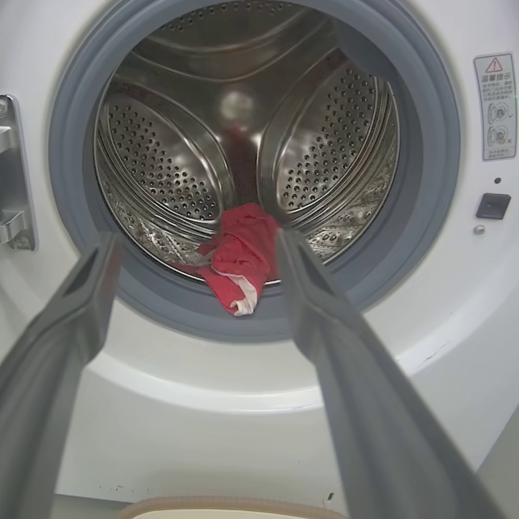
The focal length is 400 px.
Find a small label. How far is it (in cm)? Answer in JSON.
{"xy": [496, 74], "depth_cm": 28.9}
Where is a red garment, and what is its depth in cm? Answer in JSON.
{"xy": [238, 271], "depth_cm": 48.2}
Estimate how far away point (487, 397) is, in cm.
39.9
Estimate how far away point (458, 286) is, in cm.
36.9
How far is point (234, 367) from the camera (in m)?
0.431
